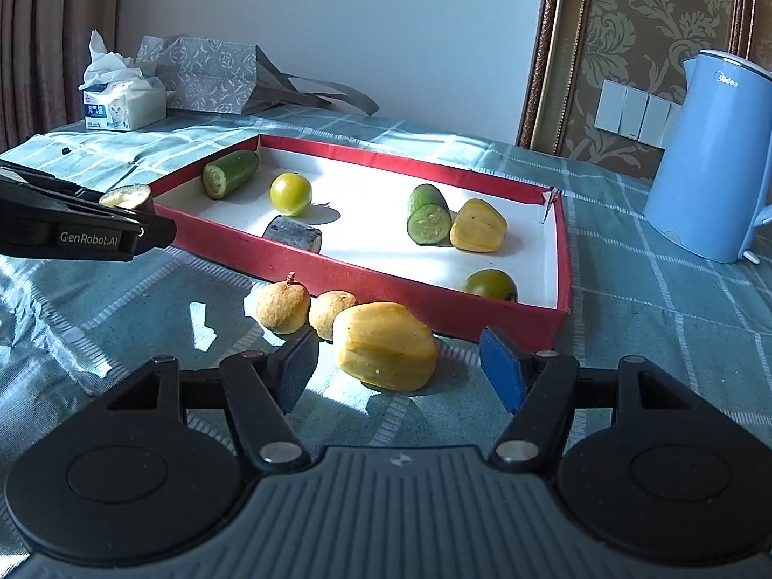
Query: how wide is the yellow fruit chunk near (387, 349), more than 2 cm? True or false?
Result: True.
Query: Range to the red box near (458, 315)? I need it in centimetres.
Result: Approx. 21.2 cm.
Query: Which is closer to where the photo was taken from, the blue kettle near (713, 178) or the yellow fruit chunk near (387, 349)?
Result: The yellow fruit chunk.
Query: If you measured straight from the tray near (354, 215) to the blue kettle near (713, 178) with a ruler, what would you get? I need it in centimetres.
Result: Approx. 38.9 cm.
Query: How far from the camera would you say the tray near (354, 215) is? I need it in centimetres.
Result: Approx. 33.7 cm.
